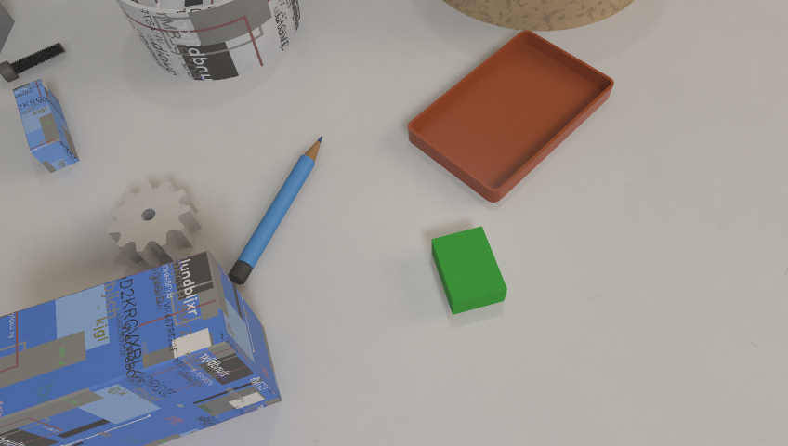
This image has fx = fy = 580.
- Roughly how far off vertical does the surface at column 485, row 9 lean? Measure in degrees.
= 0
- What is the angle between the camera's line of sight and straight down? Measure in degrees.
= 30
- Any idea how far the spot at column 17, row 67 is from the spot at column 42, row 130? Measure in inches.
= 3
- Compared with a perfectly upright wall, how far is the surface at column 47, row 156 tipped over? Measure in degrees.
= 0
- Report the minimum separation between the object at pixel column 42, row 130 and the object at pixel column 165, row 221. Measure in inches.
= 2
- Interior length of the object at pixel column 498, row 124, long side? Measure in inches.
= 4
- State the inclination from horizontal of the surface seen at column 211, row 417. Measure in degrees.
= 90
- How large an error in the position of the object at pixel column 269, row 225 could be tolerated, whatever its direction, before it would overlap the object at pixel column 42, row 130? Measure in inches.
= 5
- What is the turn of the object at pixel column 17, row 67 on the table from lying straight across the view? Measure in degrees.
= 35
